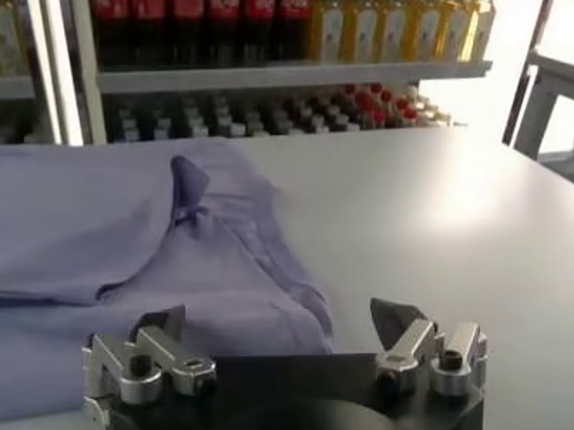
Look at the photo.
Camera-to-point x=484, y=329 range, in metres?
Answer:
It's 0.264 m away.
Camera-to-point x=96, y=108 range, in metres?
Answer:
It's 0.878 m away.
Camera-to-point x=557, y=67 range, in metres?
Answer:
It's 0.905 m away.
